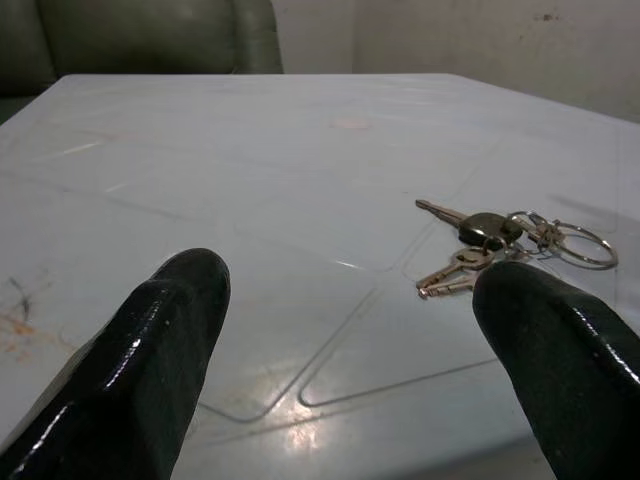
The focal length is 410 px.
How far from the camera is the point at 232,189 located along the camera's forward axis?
32.1 centimetres

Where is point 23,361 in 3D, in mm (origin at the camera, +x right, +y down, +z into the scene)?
(-122, 51, 163)

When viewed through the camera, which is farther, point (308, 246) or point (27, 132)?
point (27, 132)

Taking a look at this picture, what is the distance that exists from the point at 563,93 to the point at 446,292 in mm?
856

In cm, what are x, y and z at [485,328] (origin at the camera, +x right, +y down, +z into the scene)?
(3.9, 2.3, 9.9)

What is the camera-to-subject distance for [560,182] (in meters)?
0.350

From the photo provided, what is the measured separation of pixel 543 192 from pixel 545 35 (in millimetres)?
743

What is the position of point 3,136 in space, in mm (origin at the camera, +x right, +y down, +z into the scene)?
(-339, -104, 427)

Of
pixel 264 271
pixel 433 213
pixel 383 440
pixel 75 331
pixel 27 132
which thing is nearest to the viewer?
pixel 383 440

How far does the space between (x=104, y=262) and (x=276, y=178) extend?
155mm

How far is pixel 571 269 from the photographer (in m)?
0.233

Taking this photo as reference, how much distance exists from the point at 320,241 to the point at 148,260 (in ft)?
0.330

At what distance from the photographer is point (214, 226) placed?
26.7 cm

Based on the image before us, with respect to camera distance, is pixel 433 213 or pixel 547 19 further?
pixel 547 19

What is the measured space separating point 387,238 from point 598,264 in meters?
0.123

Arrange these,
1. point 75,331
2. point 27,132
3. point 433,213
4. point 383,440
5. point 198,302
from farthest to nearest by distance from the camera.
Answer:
1. point 27,132
2. point 433,213
3. point 75,331
4. point 383,440
5. point 198,302

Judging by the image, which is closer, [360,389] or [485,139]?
[360,389]

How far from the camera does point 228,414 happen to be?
5.73 inches

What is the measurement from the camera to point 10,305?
0.631 ft

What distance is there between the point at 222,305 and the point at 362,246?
162mm

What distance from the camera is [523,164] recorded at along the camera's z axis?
390mm

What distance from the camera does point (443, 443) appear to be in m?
0.139

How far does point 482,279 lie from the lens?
100mm
